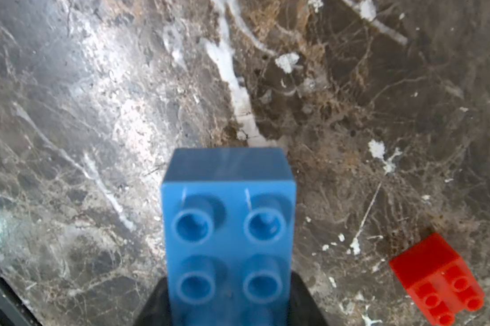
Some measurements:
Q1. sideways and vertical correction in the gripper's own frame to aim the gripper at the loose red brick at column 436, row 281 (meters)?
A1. right: 0.107 meters, then down: 0.051 meters

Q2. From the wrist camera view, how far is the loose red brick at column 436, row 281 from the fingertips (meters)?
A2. about 0.126 meters

